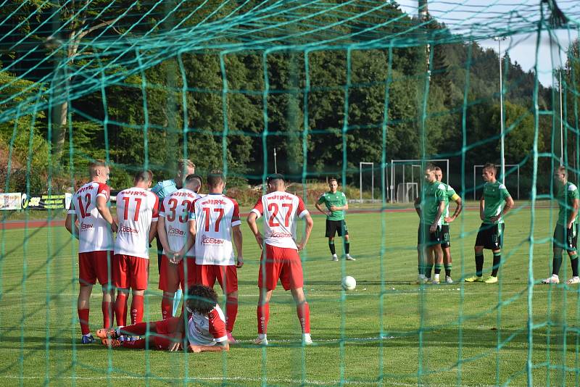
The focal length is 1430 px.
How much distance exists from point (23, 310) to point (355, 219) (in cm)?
4078

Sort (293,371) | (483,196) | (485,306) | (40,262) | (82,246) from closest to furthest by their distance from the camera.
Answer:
1. (293,371)
2. (82,246)
3. (485,306)
4. (483,196)
5. (40,262)

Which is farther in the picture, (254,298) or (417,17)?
(254,298)

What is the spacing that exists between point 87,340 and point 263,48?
156 inches

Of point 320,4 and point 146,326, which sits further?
point 320,4

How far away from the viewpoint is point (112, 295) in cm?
1482

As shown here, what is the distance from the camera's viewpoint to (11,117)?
492 inches

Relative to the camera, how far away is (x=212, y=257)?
542 inches

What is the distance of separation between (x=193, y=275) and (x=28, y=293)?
668 cm

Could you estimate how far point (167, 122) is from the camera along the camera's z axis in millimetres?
65875

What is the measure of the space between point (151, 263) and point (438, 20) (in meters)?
16.8

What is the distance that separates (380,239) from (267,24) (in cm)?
2342

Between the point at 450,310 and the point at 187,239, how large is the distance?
12.8ft

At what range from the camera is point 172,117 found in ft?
172

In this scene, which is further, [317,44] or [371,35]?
[371,35]

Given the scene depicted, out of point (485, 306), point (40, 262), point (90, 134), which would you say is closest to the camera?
point (485, 306)

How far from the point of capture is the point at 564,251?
22.7 m

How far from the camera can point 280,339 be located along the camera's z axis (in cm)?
1391

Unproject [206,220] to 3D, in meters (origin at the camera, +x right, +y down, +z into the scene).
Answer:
(-0.80, 0.26, 13.73)

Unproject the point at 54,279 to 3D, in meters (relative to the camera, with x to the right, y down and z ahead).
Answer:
(-3.83, 1.40, 23.22)

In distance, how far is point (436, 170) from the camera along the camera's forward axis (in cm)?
2169

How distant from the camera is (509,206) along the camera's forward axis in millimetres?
20734

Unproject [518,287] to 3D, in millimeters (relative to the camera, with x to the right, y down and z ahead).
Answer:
(3249, 1333, 20281)
